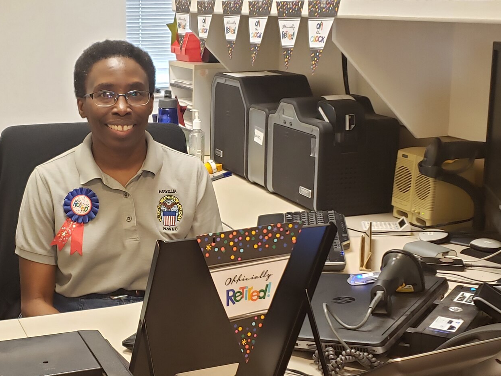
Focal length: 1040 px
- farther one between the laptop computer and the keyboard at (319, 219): The keyboard
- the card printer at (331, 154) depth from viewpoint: 2.7 meters
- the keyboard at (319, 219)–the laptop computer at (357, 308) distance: 0.5 meters
